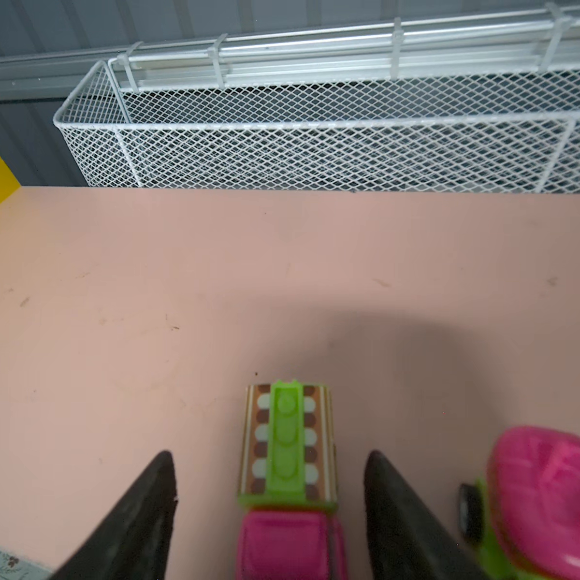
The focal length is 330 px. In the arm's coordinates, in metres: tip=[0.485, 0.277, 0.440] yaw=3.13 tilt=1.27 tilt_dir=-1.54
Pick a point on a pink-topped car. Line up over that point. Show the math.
Pink-topped car: pixel (549, 520)
Going straight down, the gripper lands at: (266, 467)
Offset right in the image: about 0.061 m
Offset up in the image: about -0.017 m
Image right, in the arm's axes = (cos(yaw), sin(yaw)) = (cos(3.13), sin(3.13)) = (-1.000, 0.012)
Image up, in the arm's axes = (-sin(yaw), cos(yaw)) = (-0.012, -1.000)
Move = offset right * image right + offset up * image up = 0.061 * (-1.000, 0.012) + (-0.017) * (-0.012, -1.000) = (-0.061, 0.018) m
Target = tip + move = (0.485, 0.277) + (-0.061, 0.018) = (0.424, 0.295) m
Distance to move = sqrt((-0.061)^2 + 0.018^2) = 0.064 m
Lined up before the move (within 0.02 m)? 0.064 >= 0.02, so no
